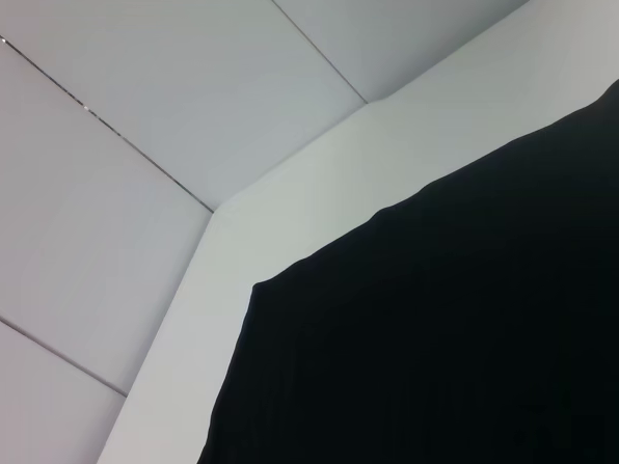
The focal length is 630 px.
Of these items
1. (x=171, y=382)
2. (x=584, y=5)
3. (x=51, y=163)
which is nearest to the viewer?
(x=584, y=5)

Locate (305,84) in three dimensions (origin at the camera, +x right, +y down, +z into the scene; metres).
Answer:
(-0.006, -0.227, 0.970)

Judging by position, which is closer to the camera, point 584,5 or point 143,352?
point 584,5

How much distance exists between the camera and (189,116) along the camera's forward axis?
1.060 metres

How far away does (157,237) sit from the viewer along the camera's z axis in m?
1.093

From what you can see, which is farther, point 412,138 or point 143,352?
point 143,352

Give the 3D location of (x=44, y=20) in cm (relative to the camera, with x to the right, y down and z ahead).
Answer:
(-41.3, -33.0, 99.2)

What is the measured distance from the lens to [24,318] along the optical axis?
2.899ft

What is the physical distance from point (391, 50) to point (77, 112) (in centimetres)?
54.4

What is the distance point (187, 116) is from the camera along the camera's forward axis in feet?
3.482

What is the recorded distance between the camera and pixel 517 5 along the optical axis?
0.805m

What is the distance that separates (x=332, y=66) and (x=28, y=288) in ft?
1.785

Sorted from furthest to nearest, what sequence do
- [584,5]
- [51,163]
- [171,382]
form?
[51,163] > [171,382] > [584,5]

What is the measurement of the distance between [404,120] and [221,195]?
0.450m

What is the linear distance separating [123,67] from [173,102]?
0.307ft

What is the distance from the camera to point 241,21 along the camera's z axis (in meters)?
0.921

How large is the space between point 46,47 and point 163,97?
0.198 m

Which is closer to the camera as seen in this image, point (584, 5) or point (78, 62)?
point (584, 5)

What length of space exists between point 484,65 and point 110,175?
0.640 meters

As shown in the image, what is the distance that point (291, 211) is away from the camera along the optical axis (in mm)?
918

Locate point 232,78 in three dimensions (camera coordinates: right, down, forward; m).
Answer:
(-0.121, -0.242, 0.992)

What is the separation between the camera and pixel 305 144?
1.048m

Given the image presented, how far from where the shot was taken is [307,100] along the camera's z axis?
38.92 inches
